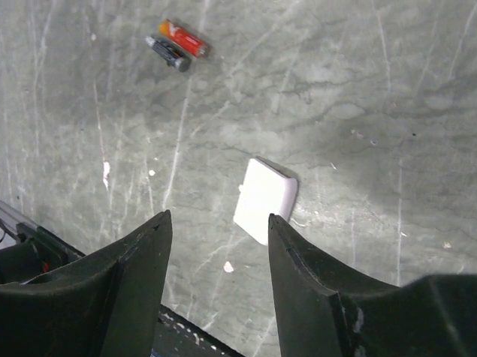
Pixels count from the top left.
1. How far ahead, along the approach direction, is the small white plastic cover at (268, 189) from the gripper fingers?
about 4.1 centimeters
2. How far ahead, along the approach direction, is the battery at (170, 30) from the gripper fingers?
about 13.6 centimeters
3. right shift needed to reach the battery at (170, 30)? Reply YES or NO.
NO
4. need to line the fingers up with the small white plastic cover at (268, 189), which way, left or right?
right
